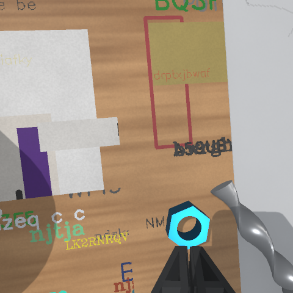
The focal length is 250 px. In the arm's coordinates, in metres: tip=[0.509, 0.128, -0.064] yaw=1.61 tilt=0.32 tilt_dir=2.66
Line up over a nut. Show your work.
Nut: at (192, 234)
Spot straight below the gripper: (180, 243)
Gap right in the picture ≈ 0.006 m
Gap up in the picture ≈ 0.002 m
Picture right, in the arm's axes = (cos(yaw), sin(yaw)) = (cos(1.61), sin(1.61)) = (-0.039, 0.999)
Picture up, in the arm's axes = (-sin(yaw), cos(yaw)) = (-0.999, -0.039)
Move = gap right · picture right + gap up · picture up = 0.006 · (-0.039, 0.999) + 0.002 · (-0.999, -0.039) = (-0.002, 0.006) m
New position = tip + move = (0.509, 0.128) + (-0.002, 0.006) = (0.507, 0.134) m
Distance to move = √((-0.002)² + 0.006²) = 0.006 m
Lined up before the move (within 0.02 m)? 0.006 < 0.02, so yes
